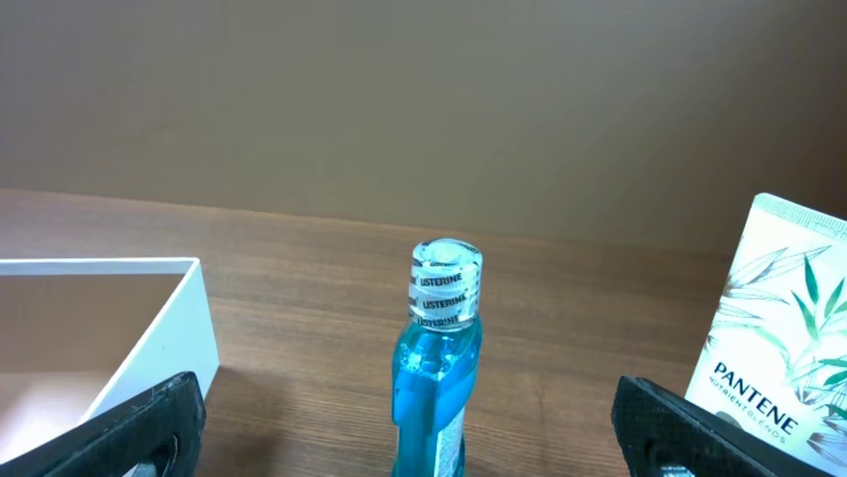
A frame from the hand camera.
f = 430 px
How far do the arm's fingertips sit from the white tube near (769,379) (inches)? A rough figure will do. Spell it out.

six inches

